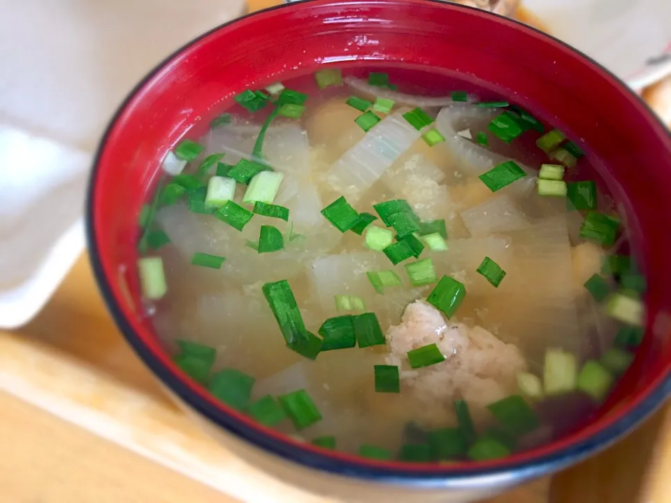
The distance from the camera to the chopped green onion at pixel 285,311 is 16.4 cm.
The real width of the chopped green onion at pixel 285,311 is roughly 0.5 cm.
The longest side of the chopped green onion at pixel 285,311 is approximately 1.2 cm.
